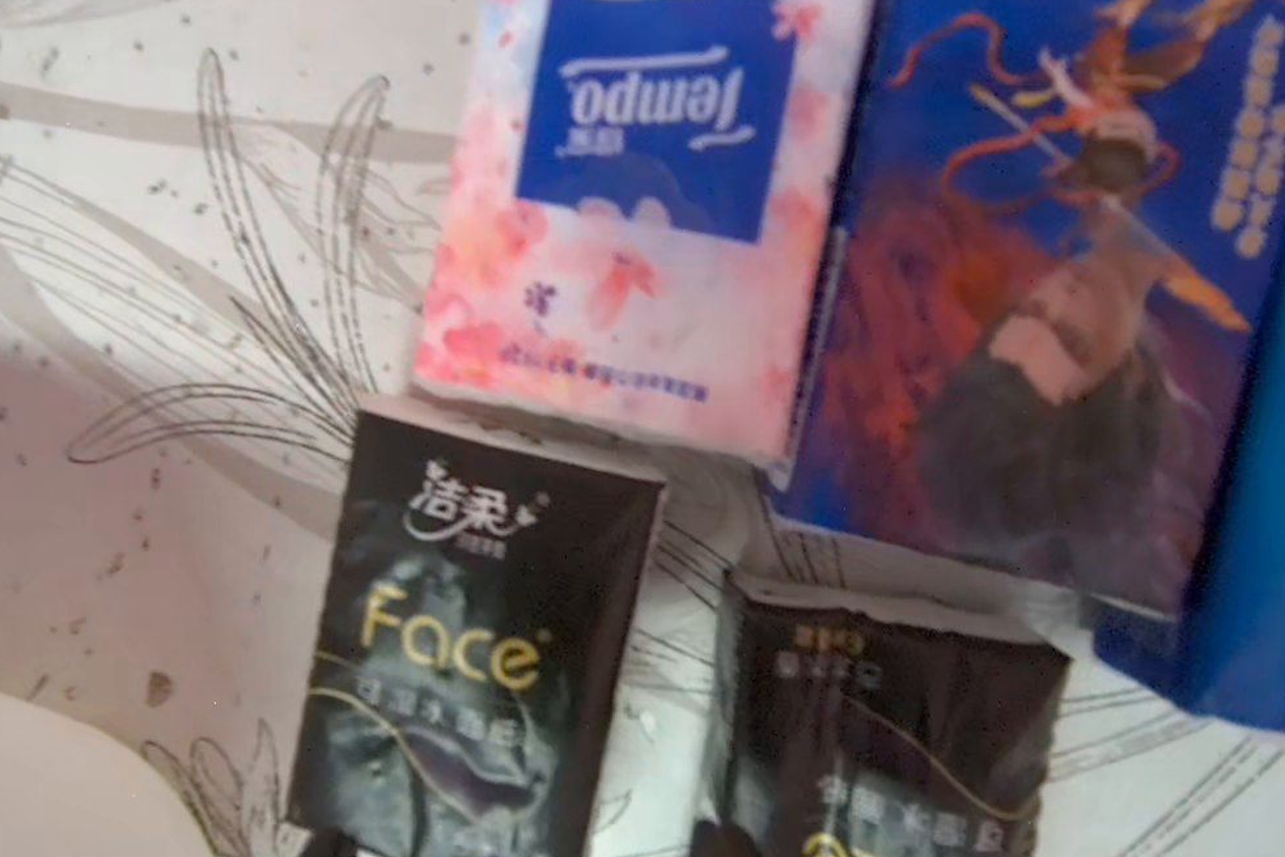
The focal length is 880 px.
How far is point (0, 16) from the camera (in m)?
0.158
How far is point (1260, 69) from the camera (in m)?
0.106
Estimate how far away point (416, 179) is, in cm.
15.0
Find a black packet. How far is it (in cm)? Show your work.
Pixel: (490, 555)
Edges: (321, 619), (614, 685)
Span in the image = √((614 - 321)² + (685 - 619)²) = 300 px
Actual span ≈ 4.4 cm
Distance = focal length × actual span / span in the image = 880 × 4.4 / 300 = 12.9 cm
